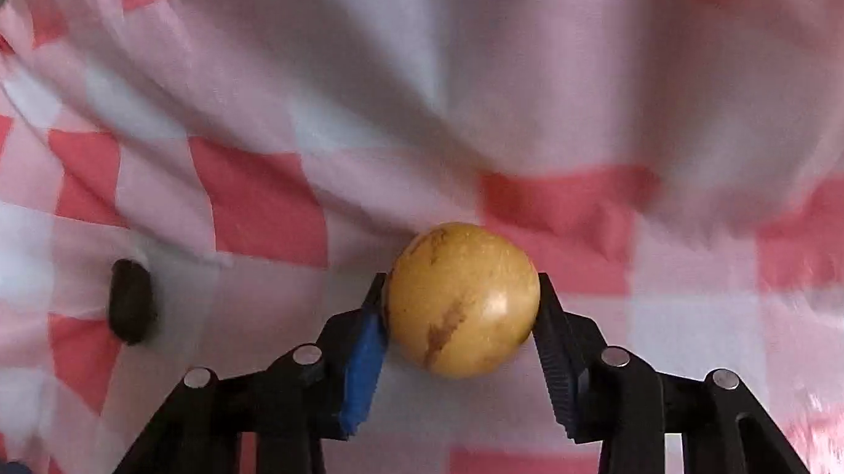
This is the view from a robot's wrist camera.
1. Could you tell me how far apart the yellow fruit near column 461, row 292 and the pink-and-white checked sheet near column 642, row 31 really are, in centimetres? Digits only.
7.4
2. Could you check which is nearer to the camera, the yellow fruit near column 461, row 292 or the pink-and-white checked sheet near column 642, row 31?
pink-and-white checked sheet
3. Is the yellow fruit near column 461, row 292's width under 9.2 cm?
Yes
